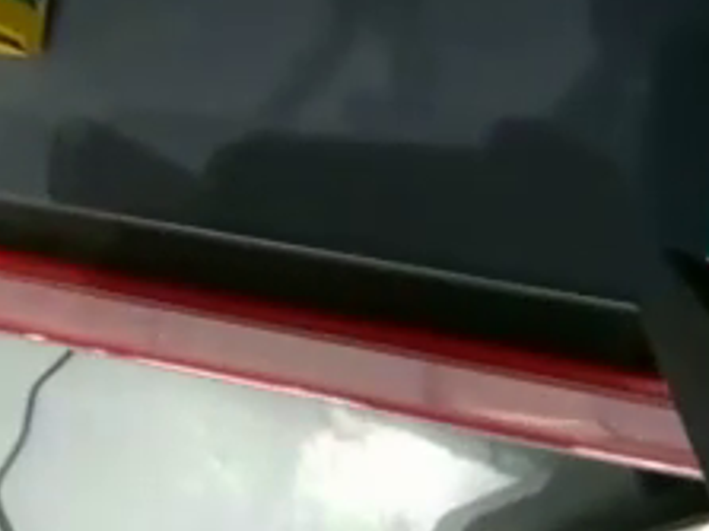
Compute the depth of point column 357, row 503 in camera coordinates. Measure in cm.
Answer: The distance between the camera and point column 357, row 503 comes out to 115.8 centimetres.
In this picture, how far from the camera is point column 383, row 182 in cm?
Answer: Point column 383, row 182 lies at roughly 17.1 centimetres from the camera.
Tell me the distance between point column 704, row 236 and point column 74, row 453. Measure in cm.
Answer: The estimated distance from point column 74, row 453 to point column 704, row 236 is 108.6 centimetres.
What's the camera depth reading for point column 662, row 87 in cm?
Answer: The camera sees point column 662, row 87 at a depth of 16.8 centimetres.
